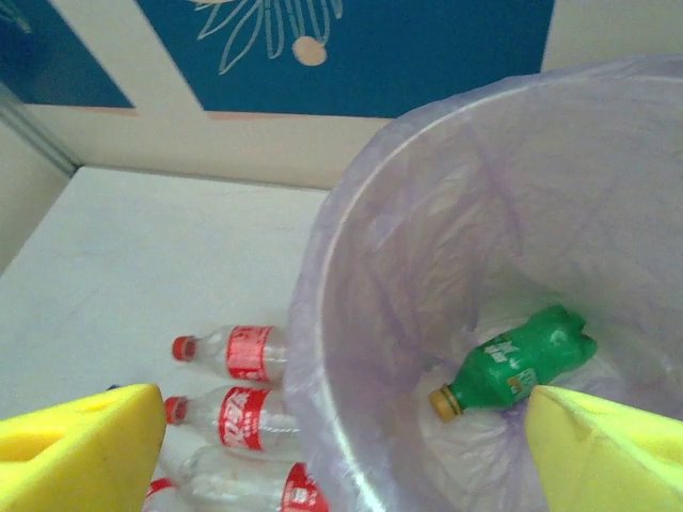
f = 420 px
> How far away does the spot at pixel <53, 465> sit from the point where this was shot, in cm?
That's 6.1 cm.
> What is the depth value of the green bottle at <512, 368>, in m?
Approximately 0.373 m.
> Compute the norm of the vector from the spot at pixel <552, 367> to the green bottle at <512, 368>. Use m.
Best guess: 0.041 m.
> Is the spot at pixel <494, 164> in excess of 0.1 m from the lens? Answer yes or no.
yes
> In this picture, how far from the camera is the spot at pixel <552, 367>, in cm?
Around 38.2 cm.
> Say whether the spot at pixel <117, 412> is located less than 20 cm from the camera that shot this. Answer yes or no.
yes
